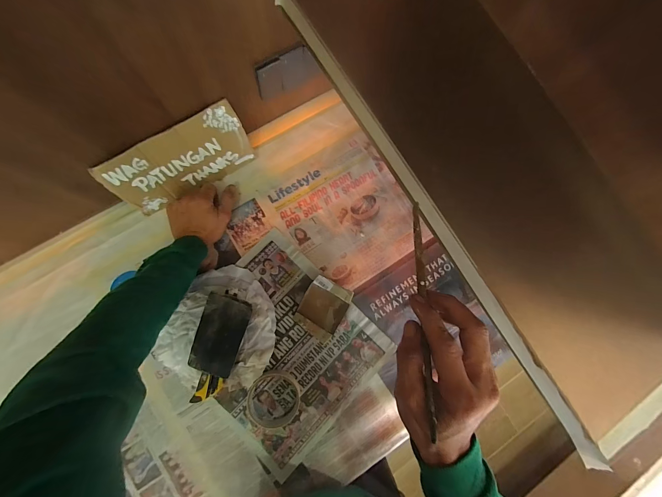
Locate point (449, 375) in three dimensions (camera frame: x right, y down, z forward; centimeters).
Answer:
(9.1, 9.7, 22.0)

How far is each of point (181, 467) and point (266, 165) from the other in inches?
21.18

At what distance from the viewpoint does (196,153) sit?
0.474 metres

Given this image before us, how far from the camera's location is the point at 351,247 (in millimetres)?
539

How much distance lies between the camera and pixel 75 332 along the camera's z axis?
284mm

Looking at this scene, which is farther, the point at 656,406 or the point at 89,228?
the point at 89,228

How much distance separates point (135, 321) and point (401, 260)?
41.7 cm

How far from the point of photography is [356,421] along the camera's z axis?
49.6cm

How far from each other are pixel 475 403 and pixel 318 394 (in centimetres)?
34.9

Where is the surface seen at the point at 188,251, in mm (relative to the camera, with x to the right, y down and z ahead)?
(-223, 4, 446)

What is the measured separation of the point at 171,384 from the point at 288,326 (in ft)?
0.697

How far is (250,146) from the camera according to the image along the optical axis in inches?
20.78

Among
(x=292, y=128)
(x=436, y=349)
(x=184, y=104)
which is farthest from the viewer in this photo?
(x=292, y=128)

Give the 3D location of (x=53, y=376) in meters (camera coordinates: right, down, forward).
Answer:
(-0.236, 0.109, 0.243)

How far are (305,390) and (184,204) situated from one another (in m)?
0.374

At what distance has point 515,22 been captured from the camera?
32.6 centimetres

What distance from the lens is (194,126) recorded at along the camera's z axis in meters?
0.442

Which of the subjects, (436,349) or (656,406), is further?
(656,406)

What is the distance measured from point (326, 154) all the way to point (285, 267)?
0.759 ft

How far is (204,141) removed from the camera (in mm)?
467

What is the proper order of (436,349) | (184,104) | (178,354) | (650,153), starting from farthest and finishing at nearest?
1. (178,354)
2. (184,104)
3. (650,153)
4. (436,349)

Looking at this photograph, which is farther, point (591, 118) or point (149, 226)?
point (149, 226)

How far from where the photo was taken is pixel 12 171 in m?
0.538
